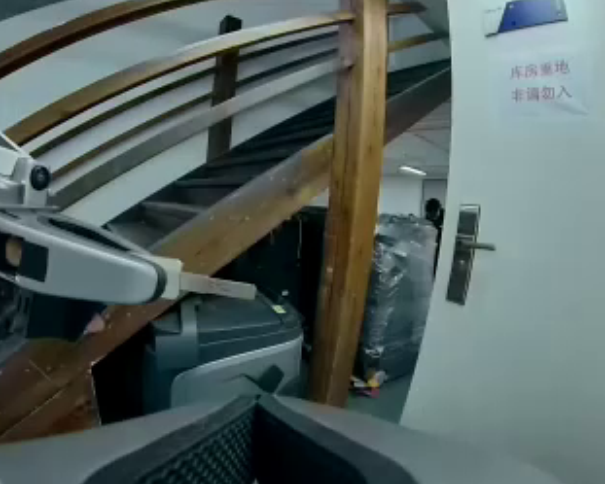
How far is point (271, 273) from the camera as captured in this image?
182.3cm

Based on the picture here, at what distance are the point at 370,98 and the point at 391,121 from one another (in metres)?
0.39

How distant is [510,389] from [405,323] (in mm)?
1055

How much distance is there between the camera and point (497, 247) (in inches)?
34.56

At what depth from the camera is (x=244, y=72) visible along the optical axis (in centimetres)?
222.3

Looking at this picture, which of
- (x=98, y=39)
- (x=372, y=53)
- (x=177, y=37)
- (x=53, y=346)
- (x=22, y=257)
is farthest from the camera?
(x=177, y=37)

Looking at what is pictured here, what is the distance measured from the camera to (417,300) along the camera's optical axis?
73.47 inches

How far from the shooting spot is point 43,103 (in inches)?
57.90

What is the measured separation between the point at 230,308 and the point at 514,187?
3.430 ft

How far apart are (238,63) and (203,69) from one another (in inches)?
11.92

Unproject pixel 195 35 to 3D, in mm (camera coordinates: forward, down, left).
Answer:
(2005, -1678, 819)

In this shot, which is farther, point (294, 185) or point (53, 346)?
point (294, 185)

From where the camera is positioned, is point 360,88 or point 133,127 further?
point 133,127

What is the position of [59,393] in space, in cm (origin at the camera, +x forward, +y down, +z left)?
(75.7, 53.7, 84.8)

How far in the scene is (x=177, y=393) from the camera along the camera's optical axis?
34.47 inches

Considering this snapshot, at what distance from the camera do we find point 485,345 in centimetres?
89.4

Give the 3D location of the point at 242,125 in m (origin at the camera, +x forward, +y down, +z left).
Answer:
(2.358, -0.991, 0.494)

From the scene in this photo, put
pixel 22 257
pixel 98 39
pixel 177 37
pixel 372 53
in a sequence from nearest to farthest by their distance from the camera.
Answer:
pixel 22 257 → pixel 372 53 → pixel 98 39 → pixel 177 37

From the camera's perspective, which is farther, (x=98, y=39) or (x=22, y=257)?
(x=98, y=39)

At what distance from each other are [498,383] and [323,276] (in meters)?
0.82

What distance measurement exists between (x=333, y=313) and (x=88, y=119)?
80.44 inches

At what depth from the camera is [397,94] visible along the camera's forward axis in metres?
1.51

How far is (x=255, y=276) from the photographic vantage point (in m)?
1.78
